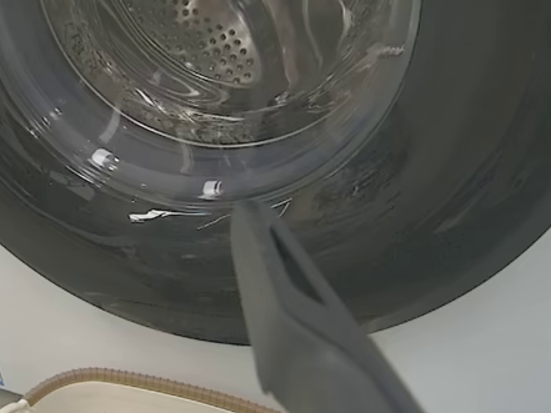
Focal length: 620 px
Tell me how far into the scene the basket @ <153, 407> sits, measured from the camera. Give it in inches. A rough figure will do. 21
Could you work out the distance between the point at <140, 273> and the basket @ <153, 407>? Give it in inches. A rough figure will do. 6
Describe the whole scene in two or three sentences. A round, dark-rimmed glass door on a white appliance, which looks like a front-loading washing machine, fills most of the view, with a metal drum visible through the glass. A grey gripper finger reaches up from the bottom towards the door. At the lower left is part of a cream-coloured container with a brown trimmed rim.
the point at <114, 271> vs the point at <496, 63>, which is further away point at <114, 271>
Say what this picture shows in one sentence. A grey gripper finger is in front of the round glass door of what looks like a washing machine, with part of a cream container below.
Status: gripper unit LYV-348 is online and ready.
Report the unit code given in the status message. LYV-348
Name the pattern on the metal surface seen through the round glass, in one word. Perforated
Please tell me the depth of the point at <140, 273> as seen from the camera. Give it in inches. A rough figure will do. 18
